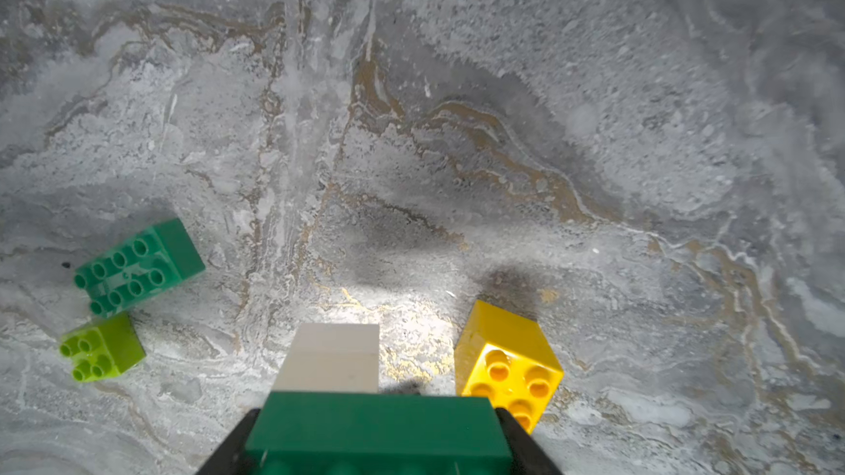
For this photo, is the yellow brick near (x=509, y=369) or the dark-green rectangular plastic brick near (x=156, y=259) closer to the camera? Answer in a sentence.
Measured from the camera, the closer of the yellow brick near (x=509, y=369) and the dark-green rectangular plastic brick near (x=156, y=259) is the yellow brick.
What is the maximum extent of the dark-green rectangular plastic brick near (x=156, y=259), in inches? Answer in a sentence.
The object referred to as the dark-green rectangular plastic brick near (x=156, y=259) is roughly 2.6 inches long.
